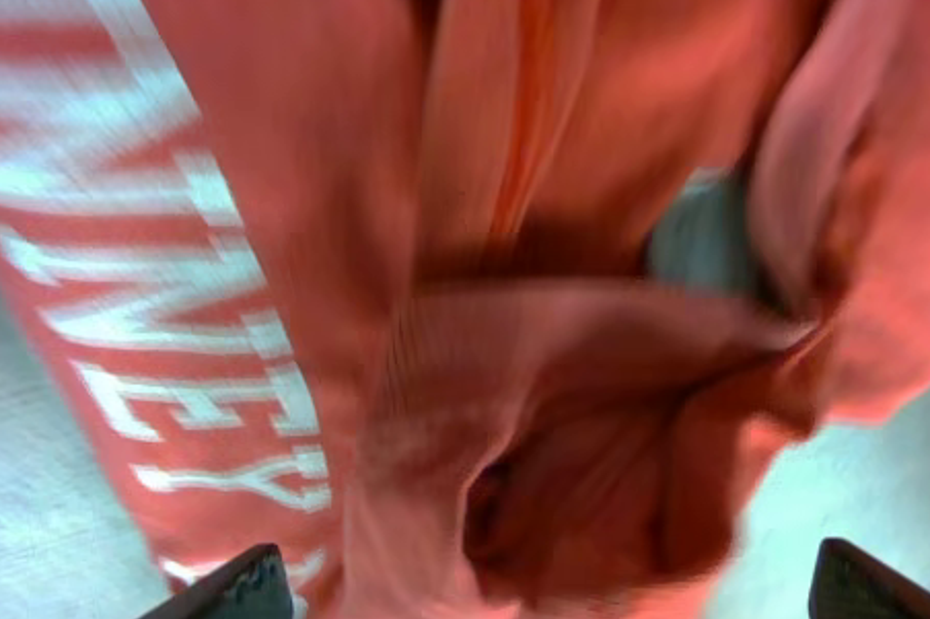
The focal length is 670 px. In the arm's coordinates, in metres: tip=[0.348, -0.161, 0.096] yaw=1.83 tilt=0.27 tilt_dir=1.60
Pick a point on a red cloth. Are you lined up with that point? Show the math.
Red cloth: pixel (313, 181)
Spot straight below the gripper: (462, 303)
Gap right in the image: about -0.031 m
Gap up in the image: about 0.034 m
Image right, in the arm's axes = (cos(yaw), sin(yaw)) = (cos(1.83), sin(1.83)) = (-0.256, 0.967)
Image up, in the arm's axes = (-sin(yaw), cos(yaw)) = (-0.967, -0.256)
Move = gap right * image right + gap up * image up = -0.031 * (-0.256, 0.967) + 0.034 * (-0.967, -0.256) = (-0.025, -0.039) m
New position = tip + move = (0.348, -0.161) + (-0.025, -0.039) = (0.323, -0.200) m
Distance to move = sqrt((-0.025)^2 + (-0.039)^2) = 0.046 m
Lined up (within 0.02 m)? 0.046 >= 0.02, so no
